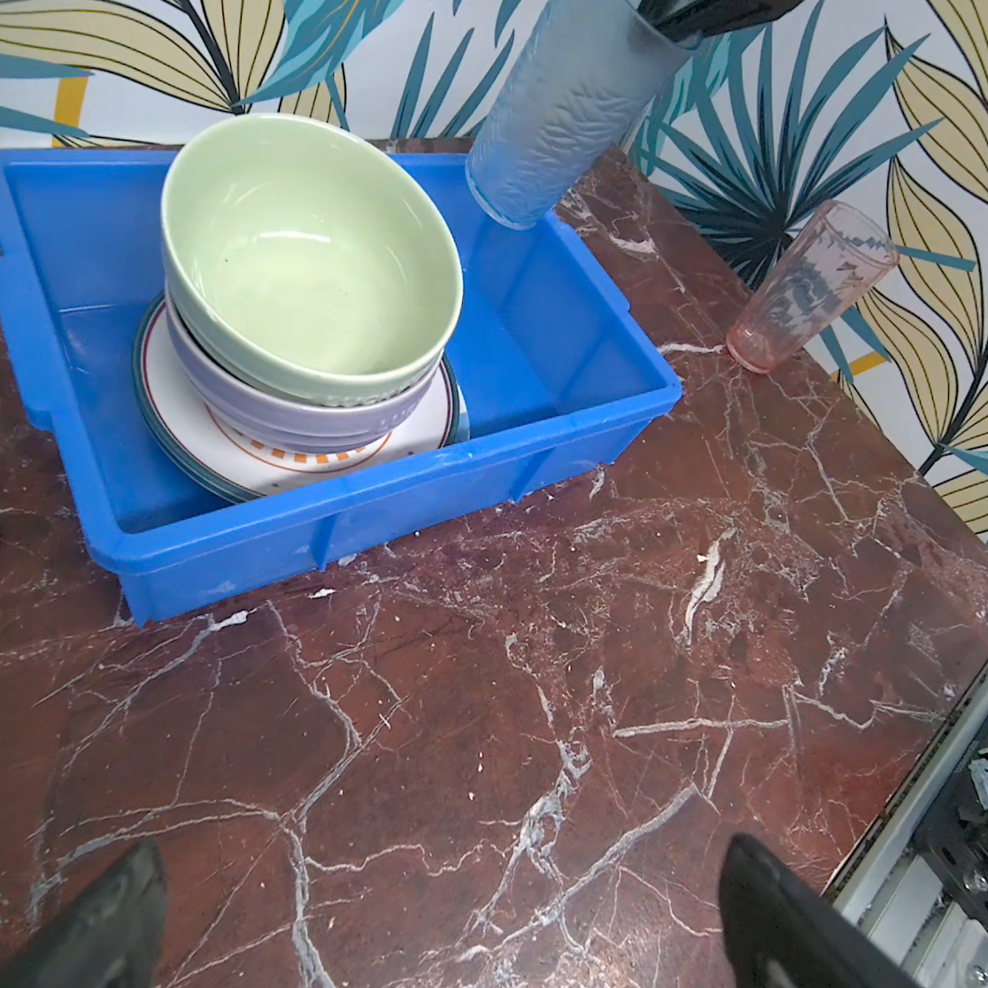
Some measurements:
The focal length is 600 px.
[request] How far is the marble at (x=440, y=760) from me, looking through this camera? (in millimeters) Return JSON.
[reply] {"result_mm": 332}
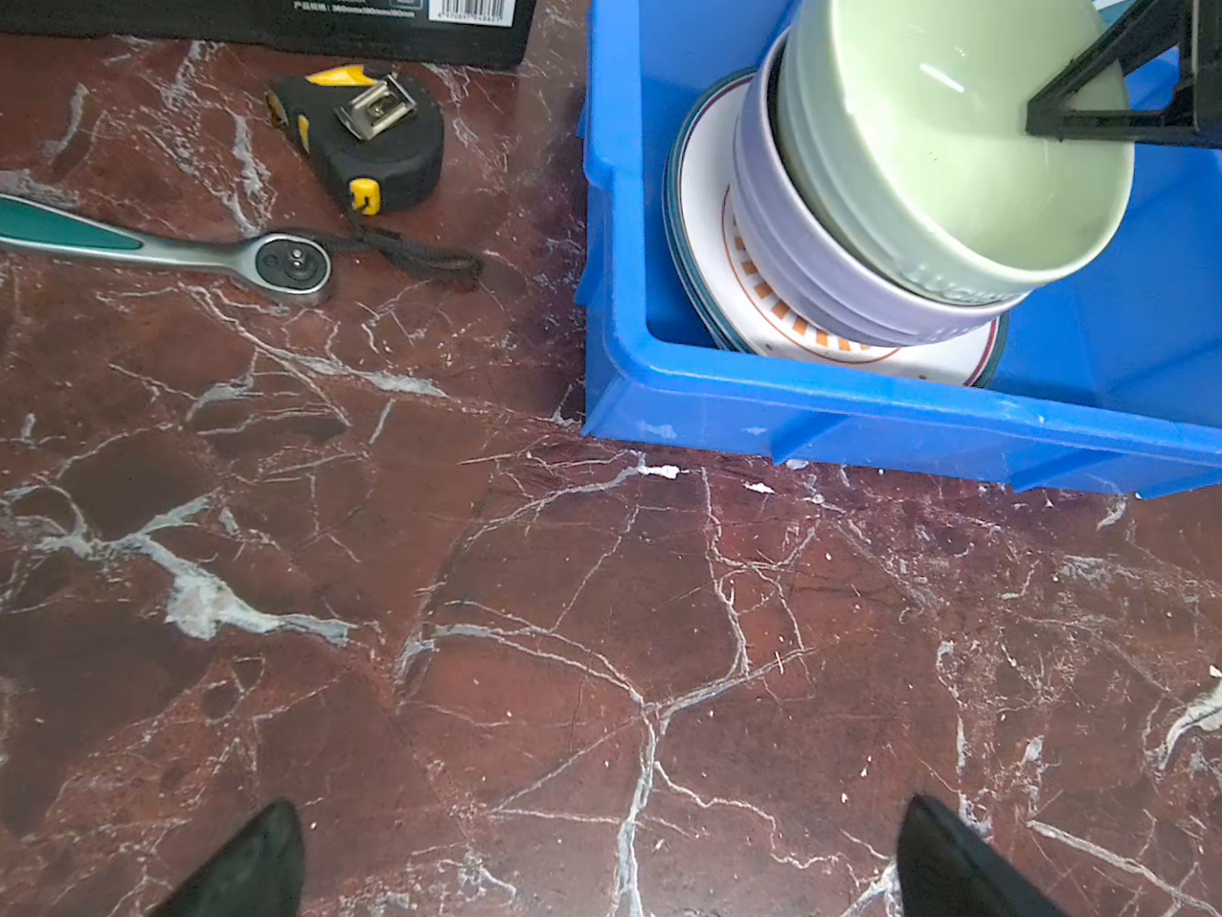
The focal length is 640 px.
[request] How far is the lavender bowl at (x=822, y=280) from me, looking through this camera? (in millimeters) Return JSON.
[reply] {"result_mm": 266}
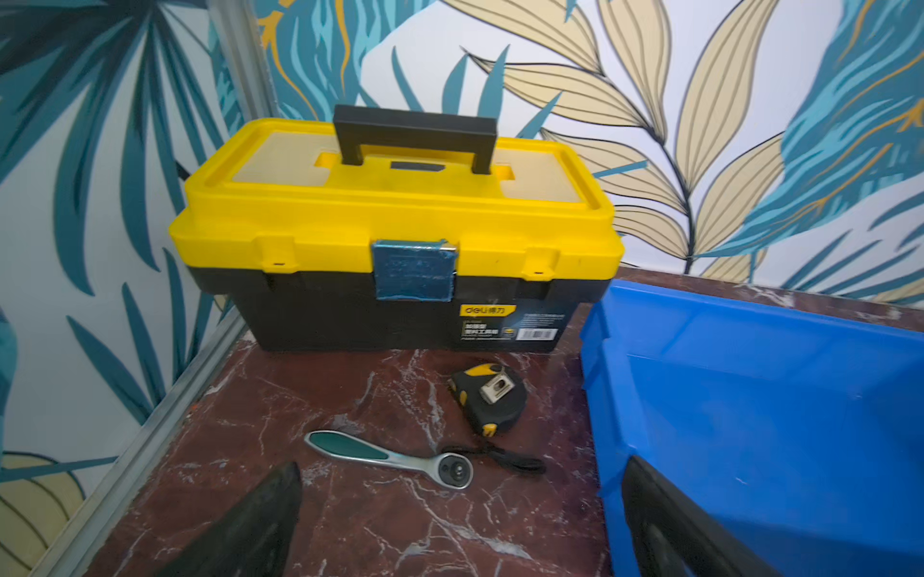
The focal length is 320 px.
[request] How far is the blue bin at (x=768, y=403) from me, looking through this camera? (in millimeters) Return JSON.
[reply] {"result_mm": 359}
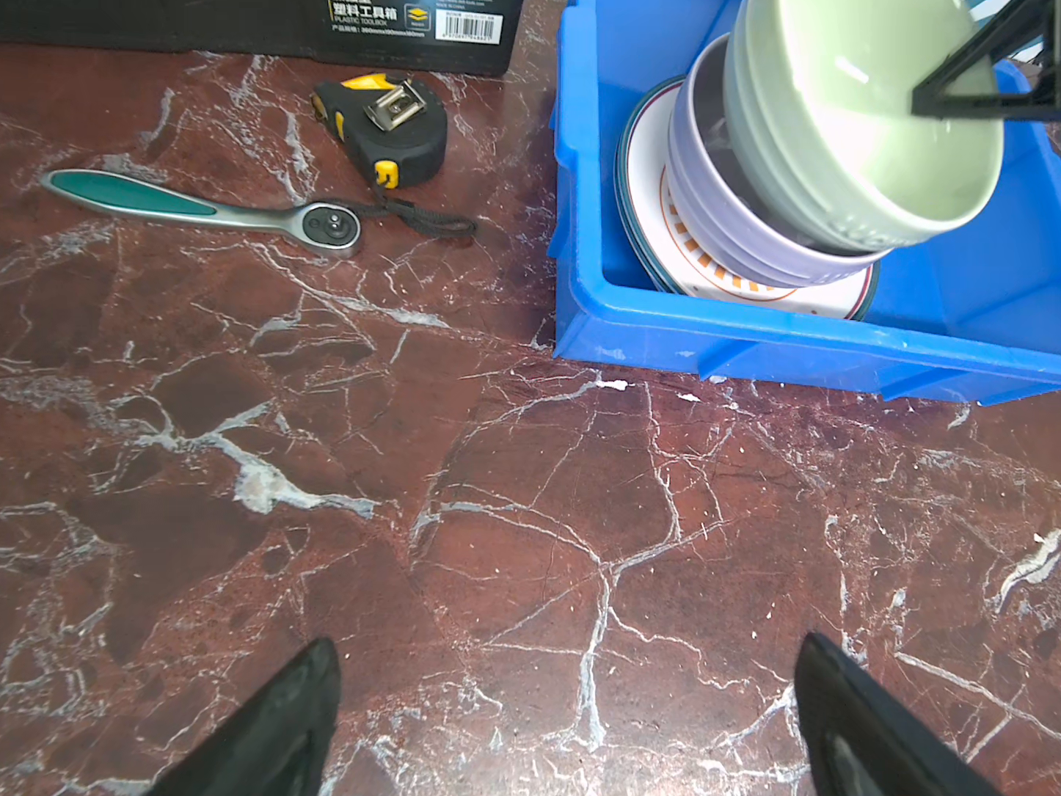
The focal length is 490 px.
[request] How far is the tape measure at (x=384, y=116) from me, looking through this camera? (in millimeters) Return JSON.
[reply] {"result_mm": 290}
